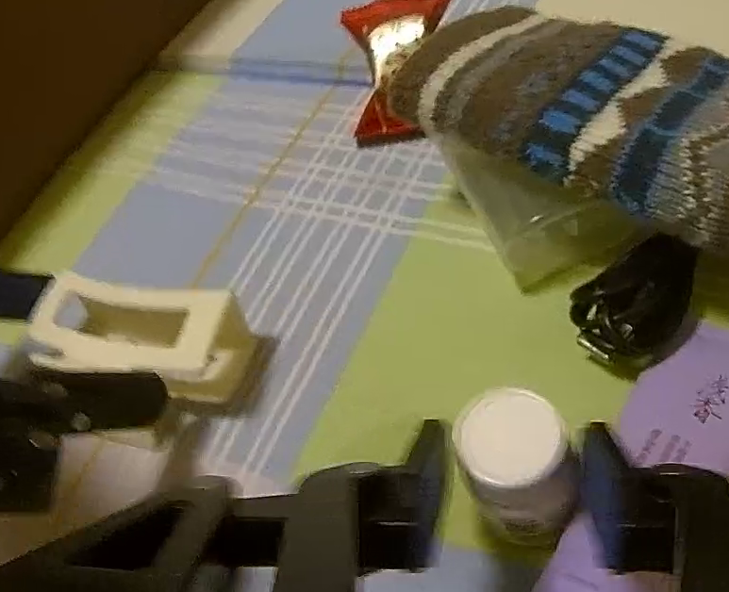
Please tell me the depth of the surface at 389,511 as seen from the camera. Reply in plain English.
The estimated depth of the surface at 389,511 from the camera is 9.5 centimetres.
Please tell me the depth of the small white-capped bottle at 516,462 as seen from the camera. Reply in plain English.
The estimated depth of the small white-capped bottle at 516,462 from the camera is 14.4 centimetres.
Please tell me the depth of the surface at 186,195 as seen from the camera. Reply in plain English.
The estimated depth of the surface at 186,195 from the camera is 30.0 centimetres.
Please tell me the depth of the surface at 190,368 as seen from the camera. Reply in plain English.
The estimated depth of the surface at 190,368 from the camera is 21.0 centimetres.
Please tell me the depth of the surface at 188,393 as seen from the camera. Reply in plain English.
The estimated depth of the surface at 188,393 from the camera is 21.9 centimetres.
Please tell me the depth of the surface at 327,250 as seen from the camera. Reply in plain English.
The estimated depth of the surface at 327,250 from the camera is 25.9 centimetres.
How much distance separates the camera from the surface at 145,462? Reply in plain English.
Measured from the camera, the surface at 145,462 is 22.8 centimetres away.
